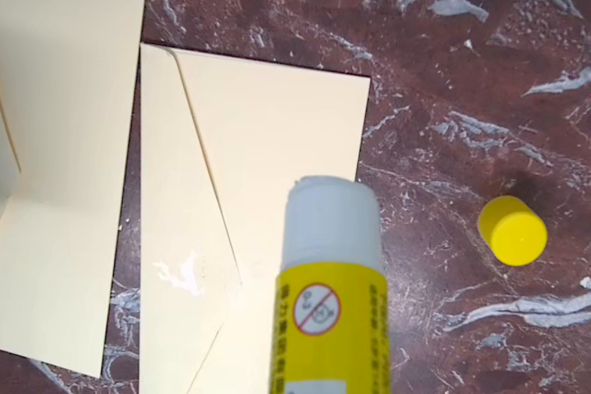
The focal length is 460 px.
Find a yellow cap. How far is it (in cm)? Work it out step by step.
Location: (515, 235)
Endpoints: (492, 250), (531, 211)
Apparent span = √((531 - 492)² + (250 - 211)²) = 55 px
Real span ≈ 2.4 cm
Distance = focal length · real span / apparent span = 460 · 2.4 / 55 = 20.1 cm
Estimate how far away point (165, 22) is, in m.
0.219
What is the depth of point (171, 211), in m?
0.246
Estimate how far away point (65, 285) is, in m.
0.266
